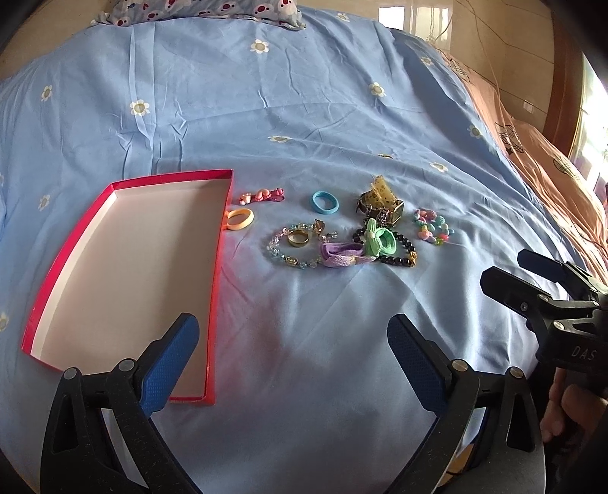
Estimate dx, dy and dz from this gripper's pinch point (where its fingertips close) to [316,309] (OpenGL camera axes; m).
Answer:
(0.019, -0.013, -0.053)

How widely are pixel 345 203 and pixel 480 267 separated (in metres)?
0.190

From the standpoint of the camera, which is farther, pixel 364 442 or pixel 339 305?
pixel 339 305

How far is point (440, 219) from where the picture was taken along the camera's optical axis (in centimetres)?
26.3

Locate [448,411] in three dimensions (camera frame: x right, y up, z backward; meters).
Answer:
(0.045, -0.047, -0.045)

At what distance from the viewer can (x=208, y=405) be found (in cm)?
12.7

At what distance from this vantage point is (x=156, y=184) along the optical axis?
0.302 m

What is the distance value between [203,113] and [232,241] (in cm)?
37.1

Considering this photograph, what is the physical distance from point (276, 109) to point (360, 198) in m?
0.329

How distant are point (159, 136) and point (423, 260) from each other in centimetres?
52.9

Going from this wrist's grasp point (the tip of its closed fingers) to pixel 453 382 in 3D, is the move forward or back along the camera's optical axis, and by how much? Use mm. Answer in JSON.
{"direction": "back", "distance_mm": 74}

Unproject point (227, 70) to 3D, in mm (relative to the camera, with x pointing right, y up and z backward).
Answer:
(-156, 425, -417)

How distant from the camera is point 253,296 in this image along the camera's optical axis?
19.5cm

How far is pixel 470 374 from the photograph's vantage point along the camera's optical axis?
5.5 centimetres

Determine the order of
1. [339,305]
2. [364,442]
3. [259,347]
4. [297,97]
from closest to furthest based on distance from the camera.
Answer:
[364,442] → [259,347] → [339,305] → [297,97]

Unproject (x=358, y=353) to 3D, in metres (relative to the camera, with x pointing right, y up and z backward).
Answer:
(0.047, -0.074, -0.152)

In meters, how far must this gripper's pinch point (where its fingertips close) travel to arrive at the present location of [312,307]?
0.058

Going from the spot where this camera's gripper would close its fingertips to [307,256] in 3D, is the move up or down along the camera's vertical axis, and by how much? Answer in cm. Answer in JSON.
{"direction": "up", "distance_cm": 2.8}

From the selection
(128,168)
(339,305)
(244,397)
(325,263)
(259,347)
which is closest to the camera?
(244,397)

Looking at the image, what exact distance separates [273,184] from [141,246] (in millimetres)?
197

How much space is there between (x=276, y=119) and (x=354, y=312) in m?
0.448

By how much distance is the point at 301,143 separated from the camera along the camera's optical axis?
40.9 cm

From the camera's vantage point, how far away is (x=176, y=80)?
381 mm

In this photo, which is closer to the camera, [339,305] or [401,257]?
[339,305]

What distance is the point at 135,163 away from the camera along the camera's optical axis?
14.93 inches

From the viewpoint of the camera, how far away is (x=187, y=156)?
37.7 centimetres

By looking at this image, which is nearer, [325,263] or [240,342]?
[240,342]
